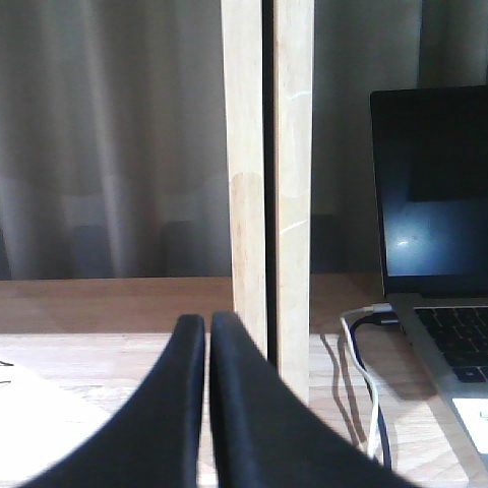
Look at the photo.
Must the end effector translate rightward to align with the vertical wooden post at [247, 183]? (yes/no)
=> yes
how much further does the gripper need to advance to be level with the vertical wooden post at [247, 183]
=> 13.7 centimeters
